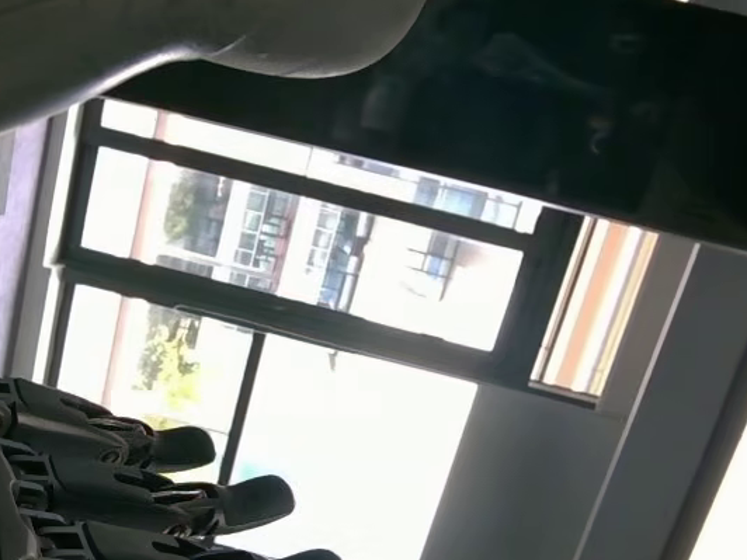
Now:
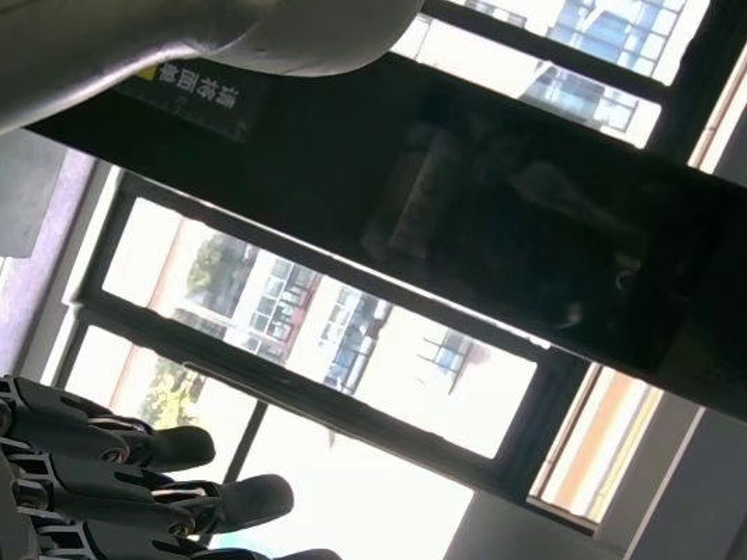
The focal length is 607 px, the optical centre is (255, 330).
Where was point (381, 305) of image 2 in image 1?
[361, 221]
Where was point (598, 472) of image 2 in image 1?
[595, 347]
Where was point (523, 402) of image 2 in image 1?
[514, 292]
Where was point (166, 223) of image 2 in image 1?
[133, 171]
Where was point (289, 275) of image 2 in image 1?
[266, 207]
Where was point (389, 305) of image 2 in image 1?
[370, 218]
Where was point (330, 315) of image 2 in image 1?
[313, 240]
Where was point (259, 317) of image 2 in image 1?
[242, 254]
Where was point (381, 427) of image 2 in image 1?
[379, 337]
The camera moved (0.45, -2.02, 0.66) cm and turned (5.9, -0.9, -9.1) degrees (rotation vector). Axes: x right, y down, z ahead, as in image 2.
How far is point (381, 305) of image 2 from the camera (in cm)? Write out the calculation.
Same point in image 1: (361, 221)
Lens distortion: small
Without the rotation = (361, 221) rotated by (-5.9, 0.9, 9.1) degrees = (380, 303)
Shift in y = 303 - 305 = -2 px, too small to triangulate
Estimated depth ~ 265.5 cm
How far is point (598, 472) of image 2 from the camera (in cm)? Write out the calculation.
Same point in image 1: (595, 347)
Lens distortion: small
Without the rotation = (595, 347) rotated by (-5.9, 0.9, 9.1) degrees = (600, 466)
Shift in y = 466 - 472 = -6 px, too small to triangulate
Estimated depth ~ 247.0 cm
